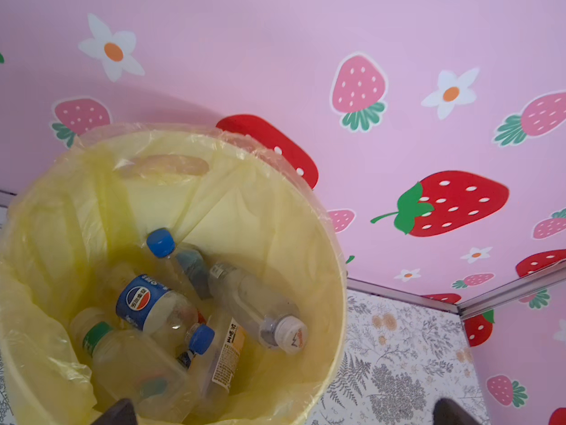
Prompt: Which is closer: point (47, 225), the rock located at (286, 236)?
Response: This photo doesn't show any rock.

Prompt: Locate the yellowish bag and estimate the distance from the camera (inches).
Response: (63, 247), 10.9 in

